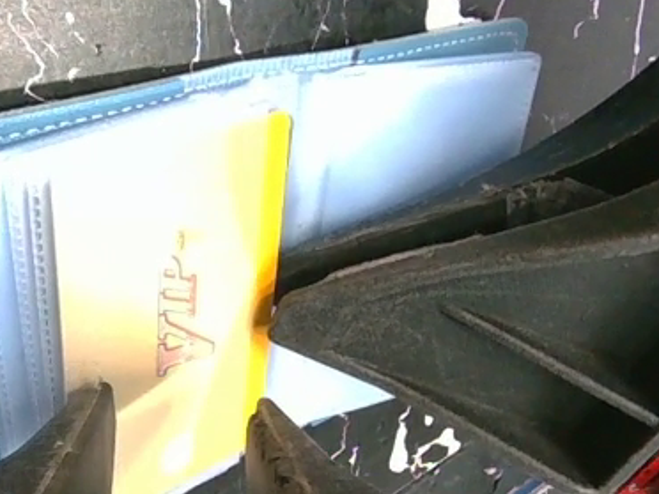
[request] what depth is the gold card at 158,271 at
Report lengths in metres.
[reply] 0.145 metres
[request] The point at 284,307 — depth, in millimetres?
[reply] 163 millimetres
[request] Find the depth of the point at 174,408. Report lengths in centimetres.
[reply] 16.2 centimetres
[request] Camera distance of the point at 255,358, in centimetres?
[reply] 17.6 centimetres
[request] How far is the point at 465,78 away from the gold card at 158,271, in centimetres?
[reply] 8.7 centimetres
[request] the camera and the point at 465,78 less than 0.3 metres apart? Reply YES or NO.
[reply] YES
